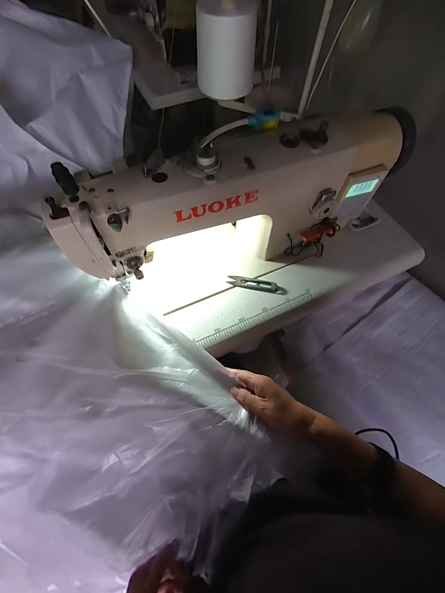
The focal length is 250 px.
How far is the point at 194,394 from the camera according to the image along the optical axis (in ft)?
1.23

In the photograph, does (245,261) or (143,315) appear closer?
(143,315)

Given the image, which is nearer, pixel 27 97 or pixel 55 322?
pixel 55 322

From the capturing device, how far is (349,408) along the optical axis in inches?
25.45

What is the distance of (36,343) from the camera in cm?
41.6

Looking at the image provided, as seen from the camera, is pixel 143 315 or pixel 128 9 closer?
pixel 143 315

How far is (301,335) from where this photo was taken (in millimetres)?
740

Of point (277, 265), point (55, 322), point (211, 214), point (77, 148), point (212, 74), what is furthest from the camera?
point (77, 148)

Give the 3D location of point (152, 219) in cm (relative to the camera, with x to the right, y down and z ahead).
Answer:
(-9.4, -10.4, 33.0)

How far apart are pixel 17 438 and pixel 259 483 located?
383 millimetres

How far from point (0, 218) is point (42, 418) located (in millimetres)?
459

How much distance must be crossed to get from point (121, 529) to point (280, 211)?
0.53 m

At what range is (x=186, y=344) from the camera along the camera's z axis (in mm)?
423

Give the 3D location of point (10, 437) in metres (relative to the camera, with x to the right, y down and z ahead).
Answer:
(-0.314, 0.209, 0.364)

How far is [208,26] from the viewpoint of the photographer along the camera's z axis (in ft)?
1.87

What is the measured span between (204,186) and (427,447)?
2.460ft

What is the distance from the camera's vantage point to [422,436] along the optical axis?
1.909ft

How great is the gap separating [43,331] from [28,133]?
625mm

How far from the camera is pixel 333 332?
2.240 ft

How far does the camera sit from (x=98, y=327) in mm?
442

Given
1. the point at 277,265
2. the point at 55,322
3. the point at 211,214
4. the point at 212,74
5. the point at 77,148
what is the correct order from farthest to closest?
the point at 77,148, the point at 212,74, the point at 277,265, the point at 55,322, the point at 211,214

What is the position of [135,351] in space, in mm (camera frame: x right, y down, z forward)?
(-146, 93, 415)

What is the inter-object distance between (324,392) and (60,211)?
29.25 inches
